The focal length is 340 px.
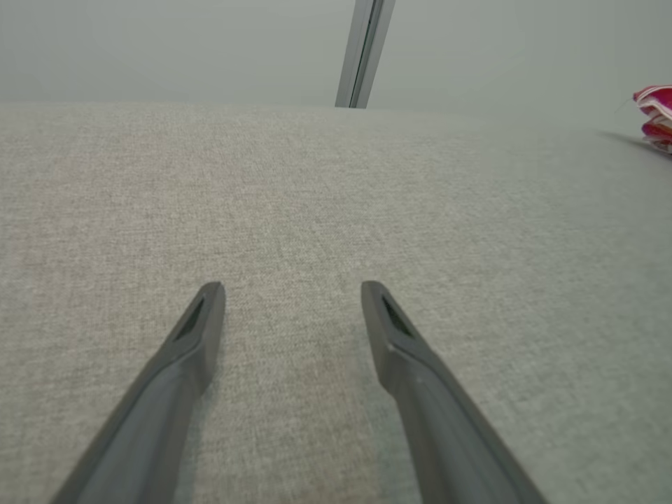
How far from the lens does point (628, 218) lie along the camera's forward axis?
0.222 m

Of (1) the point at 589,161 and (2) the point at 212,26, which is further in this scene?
(2) the point at 212,26

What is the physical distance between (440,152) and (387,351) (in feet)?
0.650

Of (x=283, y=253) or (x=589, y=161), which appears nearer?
(x=283, y=253)

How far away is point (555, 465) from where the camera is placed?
3.82 inches

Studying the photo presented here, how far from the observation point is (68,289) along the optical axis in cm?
10.5

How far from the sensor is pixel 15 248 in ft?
0.371

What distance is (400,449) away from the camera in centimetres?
9.1

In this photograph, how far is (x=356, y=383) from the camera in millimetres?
102

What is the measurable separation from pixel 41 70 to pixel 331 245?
0.564m

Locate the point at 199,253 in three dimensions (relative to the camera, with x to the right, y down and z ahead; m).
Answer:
(-0.053, 0.000, 0.129)

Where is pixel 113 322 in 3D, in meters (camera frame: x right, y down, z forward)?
(-0.069, 0.022, 0.099)

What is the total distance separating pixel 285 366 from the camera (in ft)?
0.330

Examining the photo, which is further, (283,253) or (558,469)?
(283,253)

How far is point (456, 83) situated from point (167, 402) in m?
0.755

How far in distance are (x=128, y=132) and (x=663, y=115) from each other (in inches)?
19.90

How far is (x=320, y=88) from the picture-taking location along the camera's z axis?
0.599 meters

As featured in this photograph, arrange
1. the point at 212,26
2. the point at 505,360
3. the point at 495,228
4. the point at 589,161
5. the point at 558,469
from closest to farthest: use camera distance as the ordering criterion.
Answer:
the point at 558,469, the point at 505,360, the point at 495,228, the point at 589,161, the point at 212,26

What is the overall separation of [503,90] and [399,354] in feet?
2.593

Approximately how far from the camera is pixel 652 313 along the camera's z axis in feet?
0.510

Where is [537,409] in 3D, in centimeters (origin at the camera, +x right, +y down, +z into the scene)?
(6.2, 4.9, 10.8)

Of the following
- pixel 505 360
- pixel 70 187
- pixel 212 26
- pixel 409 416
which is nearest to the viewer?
pixel 409 416

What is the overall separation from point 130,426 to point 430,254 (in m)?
0.129
